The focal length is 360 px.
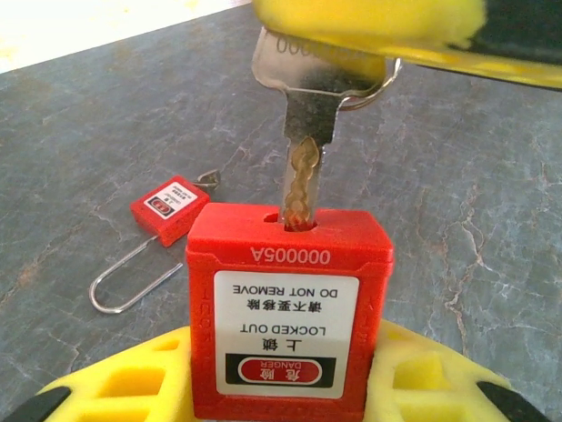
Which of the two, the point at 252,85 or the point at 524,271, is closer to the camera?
the point at 524,271

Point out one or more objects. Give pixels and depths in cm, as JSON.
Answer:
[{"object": "counter", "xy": [464, 219], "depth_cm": 28.0}, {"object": "silver key", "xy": [305, 145], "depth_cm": 6.6}, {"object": "red padlock", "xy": [290, 309], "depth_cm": 6.8}]

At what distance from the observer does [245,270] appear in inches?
2.58

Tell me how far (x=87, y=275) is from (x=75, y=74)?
331 mm

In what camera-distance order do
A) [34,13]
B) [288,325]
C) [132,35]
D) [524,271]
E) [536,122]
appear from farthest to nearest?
[132,35], [34,13], [536,122], [524,271], [288,325]

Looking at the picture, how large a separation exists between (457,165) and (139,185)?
0.285 m

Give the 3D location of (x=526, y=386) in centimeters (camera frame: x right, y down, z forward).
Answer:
(13.2, 9.5, 19.2)

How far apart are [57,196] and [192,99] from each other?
7.26 inches

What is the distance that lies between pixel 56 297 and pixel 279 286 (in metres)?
0.216

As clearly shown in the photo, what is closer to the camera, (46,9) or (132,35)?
(46,9)

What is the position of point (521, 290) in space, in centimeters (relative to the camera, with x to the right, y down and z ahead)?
(15.8, 5.2, 23.5)

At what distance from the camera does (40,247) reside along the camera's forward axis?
0.828ft

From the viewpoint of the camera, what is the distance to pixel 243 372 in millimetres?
72

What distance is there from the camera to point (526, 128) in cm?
37.7

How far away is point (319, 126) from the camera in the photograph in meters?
0.065

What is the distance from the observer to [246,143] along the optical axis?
347mm

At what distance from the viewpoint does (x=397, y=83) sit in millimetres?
445

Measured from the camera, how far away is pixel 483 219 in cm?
28.0
